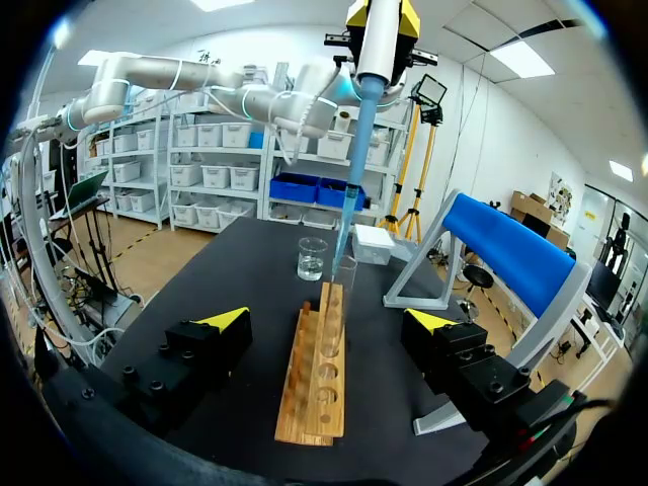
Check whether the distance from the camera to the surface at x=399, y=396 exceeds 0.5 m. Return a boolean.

False

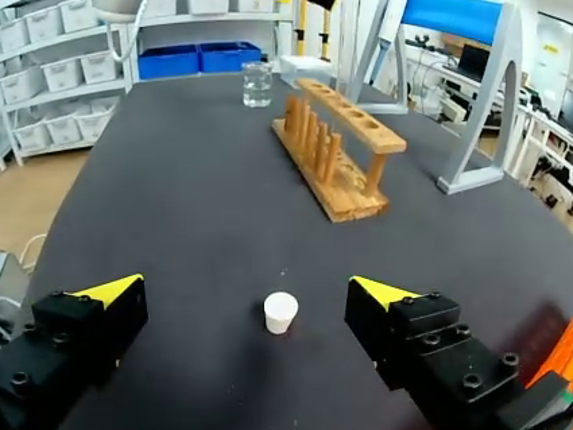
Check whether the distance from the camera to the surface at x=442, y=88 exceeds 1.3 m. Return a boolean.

True

